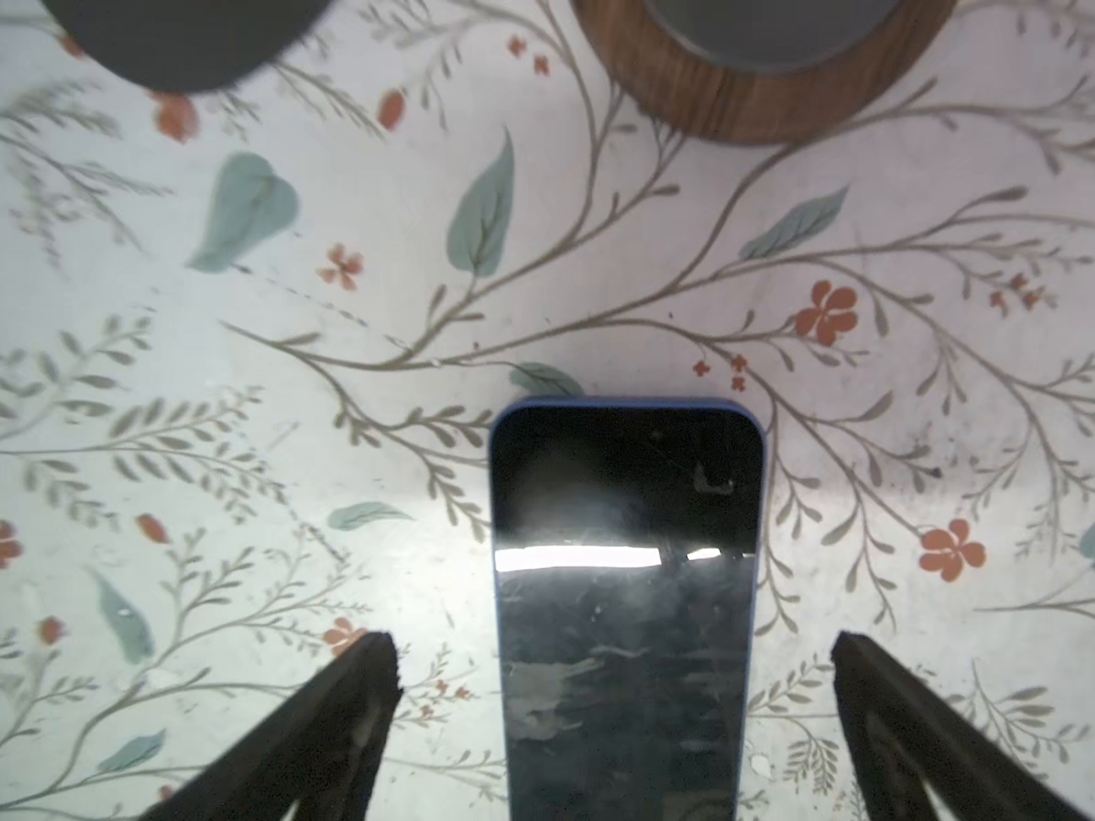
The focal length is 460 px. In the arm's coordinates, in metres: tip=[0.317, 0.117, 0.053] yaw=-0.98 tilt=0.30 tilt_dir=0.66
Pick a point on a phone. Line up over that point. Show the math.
Phone: pixel (626, 603)
Spot straight below the gripper: (620, 580)
Error right in the picture ≈ 0.003 m
Error up in the picture ≈ -0.007 m
Picture right, in the arm's axes = (cos(yaw), sin(yaw)) = (cos(-0.98), sin(-0.98)) = (0.557, -0.830)
Picture up, in the arm's axes = (-sin(yaw), cos(yaw)) = (0.830, 0.557)
Move = error right × picture right + error up × picture up = 0.003 × (0.557, -0.830) + (-0.007) × (0.830, 0.557) = (-0.004, -0.006) m
Target = tip + move = (0.317, 0.117) + (-0.004, -0.006) = (0.313, 0.111) m
Length of the move = √((-0.004)² + (-0.006)²) = 0.007 m
Already lined up (within 0.02 m)? 0.007 < 0.02, so yes
